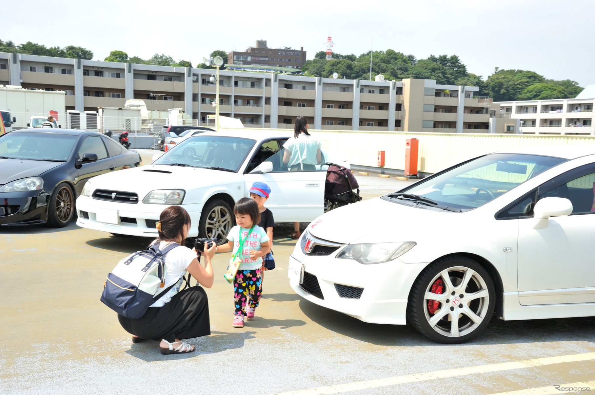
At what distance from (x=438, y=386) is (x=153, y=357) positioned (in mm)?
1942

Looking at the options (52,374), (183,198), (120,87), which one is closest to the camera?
(52,374)

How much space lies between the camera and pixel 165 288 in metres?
3.54

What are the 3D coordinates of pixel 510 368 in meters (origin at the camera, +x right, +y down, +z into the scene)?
(1.46, 1.18, 3.53)

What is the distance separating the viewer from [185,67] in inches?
2869

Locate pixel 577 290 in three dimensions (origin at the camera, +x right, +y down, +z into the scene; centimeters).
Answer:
(224, 75, 411)

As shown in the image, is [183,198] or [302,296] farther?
[183,198]

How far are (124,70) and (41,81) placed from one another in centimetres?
1056

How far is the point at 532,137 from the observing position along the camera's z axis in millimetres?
15625

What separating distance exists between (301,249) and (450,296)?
1348 mm

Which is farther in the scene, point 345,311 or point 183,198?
point 183,198

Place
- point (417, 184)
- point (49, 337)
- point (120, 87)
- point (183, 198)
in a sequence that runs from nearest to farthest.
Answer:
point (49, 337)
point (417, 184)
point (183, 198)
point (120, 87)

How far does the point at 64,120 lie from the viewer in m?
37.1

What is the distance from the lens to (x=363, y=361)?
3605 mm

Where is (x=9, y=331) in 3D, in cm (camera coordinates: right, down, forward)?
(-226, 105, 402)

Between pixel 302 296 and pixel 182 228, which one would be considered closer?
pixel 182 228

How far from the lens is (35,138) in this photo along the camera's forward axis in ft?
29.7

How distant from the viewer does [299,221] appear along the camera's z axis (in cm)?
764

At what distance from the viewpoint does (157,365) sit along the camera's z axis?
11.4ft

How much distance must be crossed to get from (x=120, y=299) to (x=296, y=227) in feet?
15.7

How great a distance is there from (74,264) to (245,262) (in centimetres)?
293

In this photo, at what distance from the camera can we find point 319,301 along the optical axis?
163 inches

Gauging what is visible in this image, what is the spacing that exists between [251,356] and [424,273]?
1409mm
